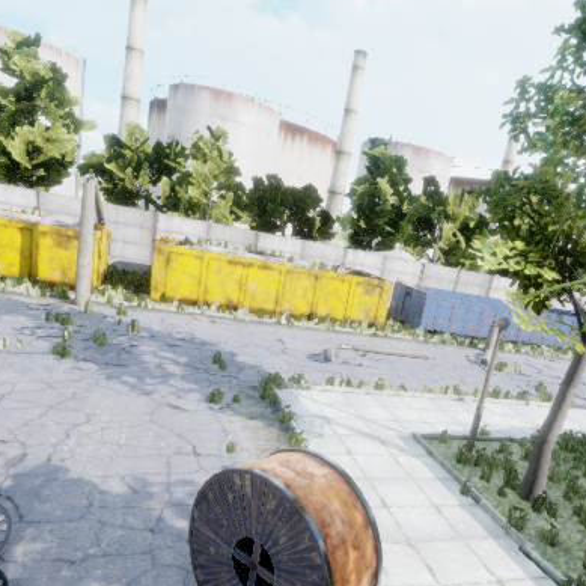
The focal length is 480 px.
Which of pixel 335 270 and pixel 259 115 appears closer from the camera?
pixel 335 270

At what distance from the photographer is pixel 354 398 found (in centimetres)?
1378

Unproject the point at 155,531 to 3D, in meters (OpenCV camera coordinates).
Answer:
(-1.93, 3.41, 6.82)

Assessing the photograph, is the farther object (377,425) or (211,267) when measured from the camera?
(211,267)

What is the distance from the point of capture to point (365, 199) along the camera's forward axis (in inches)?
1378

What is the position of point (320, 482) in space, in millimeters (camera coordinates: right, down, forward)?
(289, 1987, 4831)

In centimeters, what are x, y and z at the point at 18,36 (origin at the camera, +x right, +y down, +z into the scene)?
(-1408, -1315, 2921)

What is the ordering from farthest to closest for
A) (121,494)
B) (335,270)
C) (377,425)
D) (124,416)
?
(335,270) → (377,425) → (124,416) → (121,494)

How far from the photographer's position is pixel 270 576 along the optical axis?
4663mm

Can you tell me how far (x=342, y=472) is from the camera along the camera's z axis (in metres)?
5.07

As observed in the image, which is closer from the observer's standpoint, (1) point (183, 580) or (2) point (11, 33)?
(1) point (183, 580)

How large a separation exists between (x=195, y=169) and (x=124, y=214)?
197 inches

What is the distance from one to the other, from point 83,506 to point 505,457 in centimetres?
852

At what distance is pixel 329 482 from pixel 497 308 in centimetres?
2525

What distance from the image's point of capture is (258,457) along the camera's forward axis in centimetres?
941

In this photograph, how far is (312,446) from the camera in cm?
1020

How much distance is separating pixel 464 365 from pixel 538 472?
11959 mm

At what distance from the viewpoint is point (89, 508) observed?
7186mm

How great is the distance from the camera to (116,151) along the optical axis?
30139 mm

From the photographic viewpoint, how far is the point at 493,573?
6605mm

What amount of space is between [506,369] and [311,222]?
1876cm

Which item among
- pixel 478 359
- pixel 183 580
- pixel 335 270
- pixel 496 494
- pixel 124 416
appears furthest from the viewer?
pixel 335 270

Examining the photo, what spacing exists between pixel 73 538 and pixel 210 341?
11.3 metres
